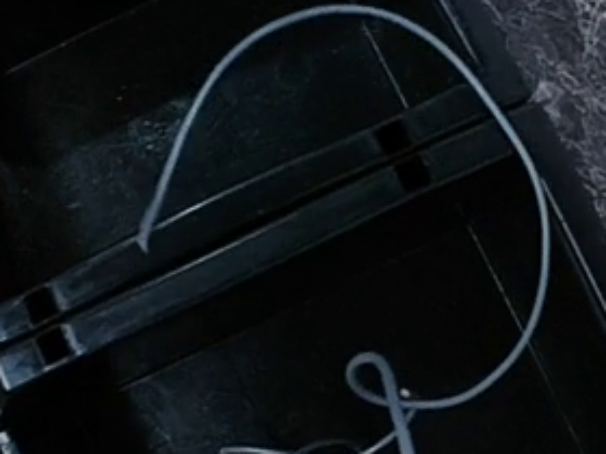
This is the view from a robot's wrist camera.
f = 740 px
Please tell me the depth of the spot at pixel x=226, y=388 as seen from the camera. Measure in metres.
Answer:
0.232 m.
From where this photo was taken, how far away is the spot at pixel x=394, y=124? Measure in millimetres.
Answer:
164 mm.
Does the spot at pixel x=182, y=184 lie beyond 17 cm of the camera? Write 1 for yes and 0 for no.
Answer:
1
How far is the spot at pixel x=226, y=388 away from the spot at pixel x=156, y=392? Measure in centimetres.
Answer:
2.3 cm.
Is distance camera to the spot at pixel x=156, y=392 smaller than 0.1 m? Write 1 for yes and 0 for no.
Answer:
0
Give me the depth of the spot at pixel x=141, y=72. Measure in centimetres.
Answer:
25.3 cm.
